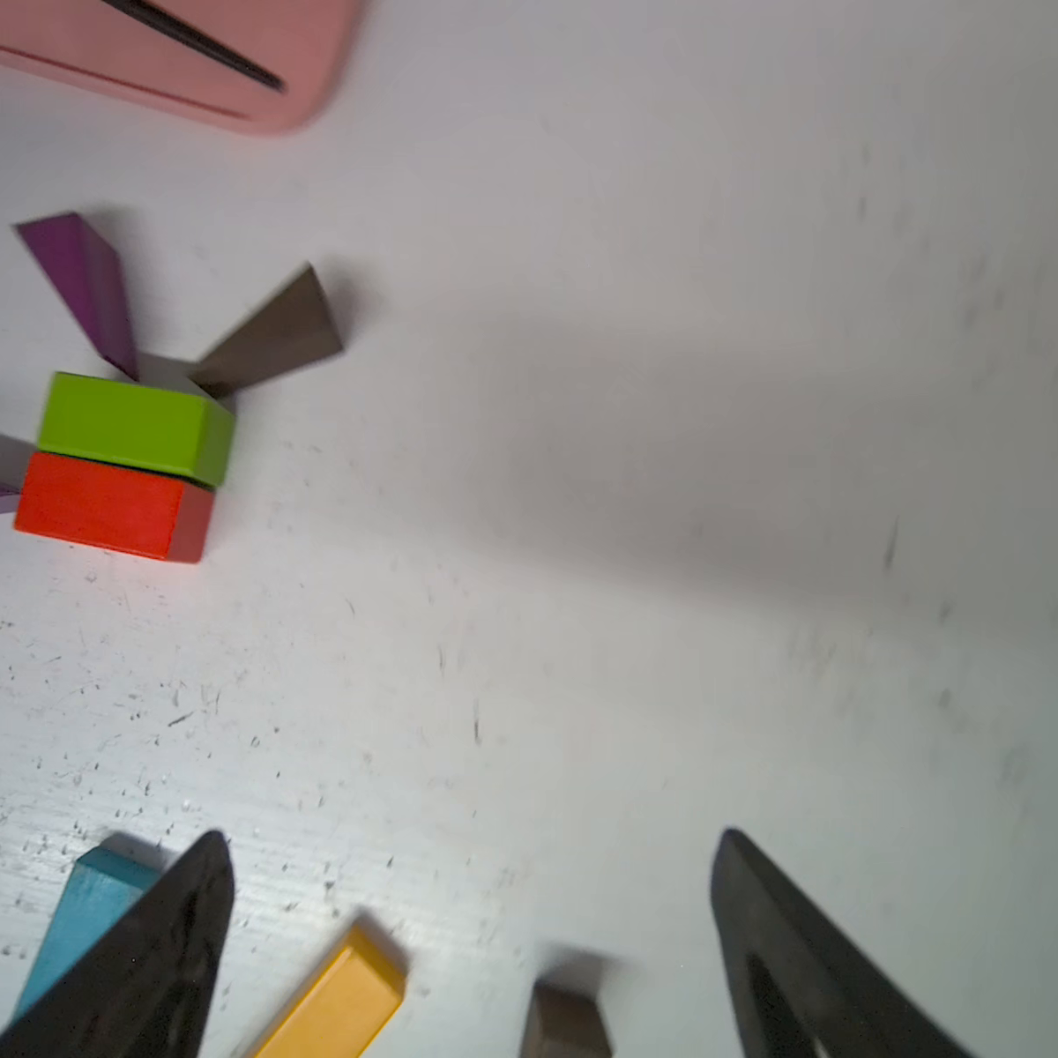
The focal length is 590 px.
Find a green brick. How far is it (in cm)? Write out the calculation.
Pixel: (122, 424)
Edges: (129, 466), (146, 386)
Size in the image = √((146 − 129)² + (466 − 386)²) = 82 px
Real size ≈ 2.9 cm
Depth = focal length × real size / size in the image = 590 × 2.9 / 82 = 20.9 cm
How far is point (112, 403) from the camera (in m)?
0.23
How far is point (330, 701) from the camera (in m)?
0.24
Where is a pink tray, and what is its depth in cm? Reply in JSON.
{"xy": [75, 41], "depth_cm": 27.1}
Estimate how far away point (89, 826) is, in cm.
23.5
